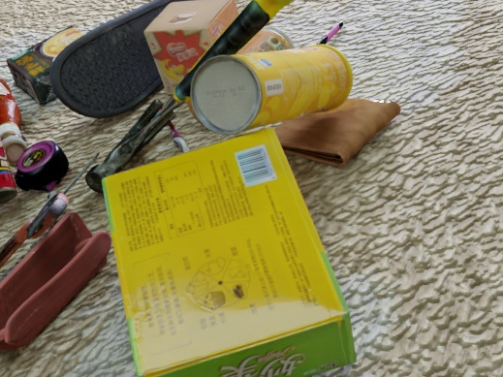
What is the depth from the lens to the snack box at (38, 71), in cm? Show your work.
Edge pixels: (10, 72), (83, 32)
True size parallel to the image plane ≈ 11.8 cm
Size in pixels = √((83 - 10)² + (72 - 32)²) = 83 px
Focal length ≈ 890 px
Distance from the camera = focal length × true size / size in pixels = 890 × 11.8 / 83 = 126.5 cm
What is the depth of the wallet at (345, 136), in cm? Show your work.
Edge pixels: (284, 150), (400, 109)
True size parallel to the image plane ≈ 12.9 cm
Size in pixels = √((400 - 284)² + (150 - 109)²) = 123 px
Distance from the camera = focal length × true size / size in pixels = 890 × 12.9 / 123 = 93.3 cm
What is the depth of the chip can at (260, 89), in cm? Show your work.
Edge pixels: (188, 99), (352, 80)
True size parallel to the image plane ≈ 15.7 cm
Size in pixels = √((352 - 188)² + (99 - 80)²) = 165 px
Distance from the camera = focal length × true size / size in pixels = 890 × 15.7 / 165 = 84.7 cm
